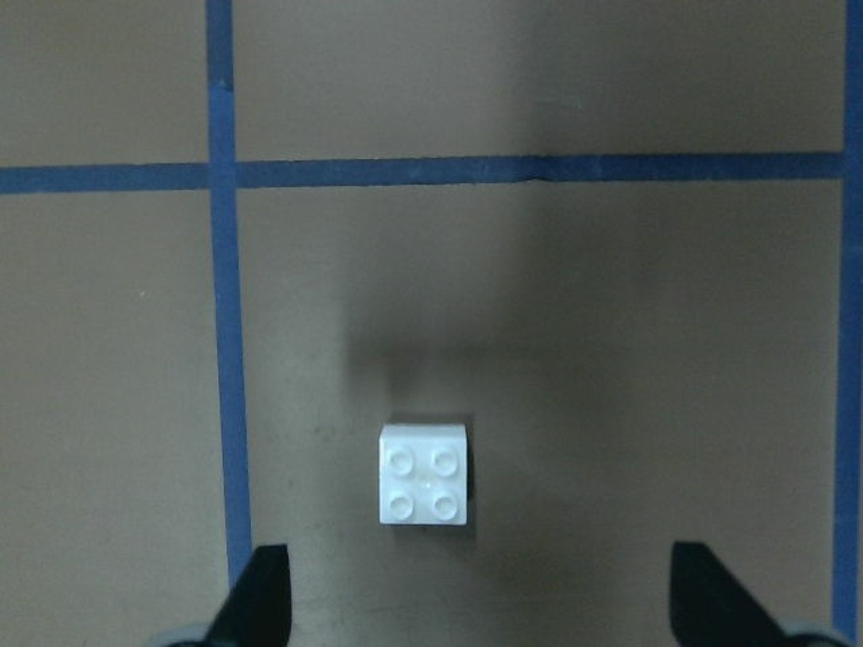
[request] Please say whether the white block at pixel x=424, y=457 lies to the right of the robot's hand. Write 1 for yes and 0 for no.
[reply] 0
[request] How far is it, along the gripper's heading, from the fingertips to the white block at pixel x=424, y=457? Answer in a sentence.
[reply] To be level with the white block at pixel x=424, y=457, the gripper must still advance 60 mm.
